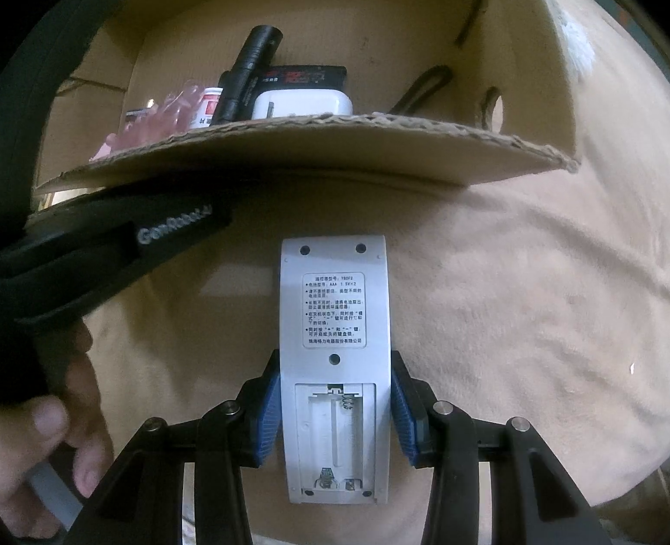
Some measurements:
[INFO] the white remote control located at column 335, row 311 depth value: 0.10 m
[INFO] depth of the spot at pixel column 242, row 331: 0.12 m
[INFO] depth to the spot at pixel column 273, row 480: 0.11 m
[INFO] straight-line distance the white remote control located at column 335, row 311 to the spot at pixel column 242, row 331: 0.05 m
